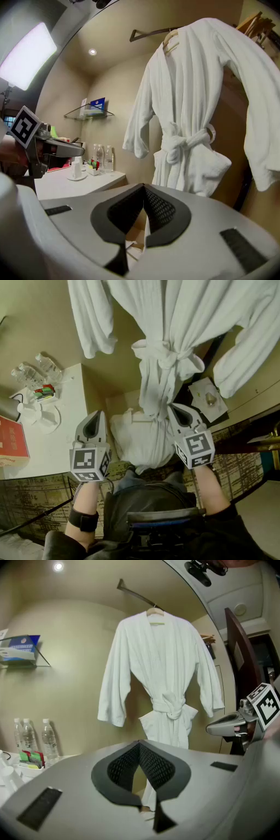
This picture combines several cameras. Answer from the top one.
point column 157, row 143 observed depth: 0.529 m
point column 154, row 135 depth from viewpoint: 0.542 m
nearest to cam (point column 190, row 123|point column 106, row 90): Point column 190, row 123
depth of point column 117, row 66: 0.766 m
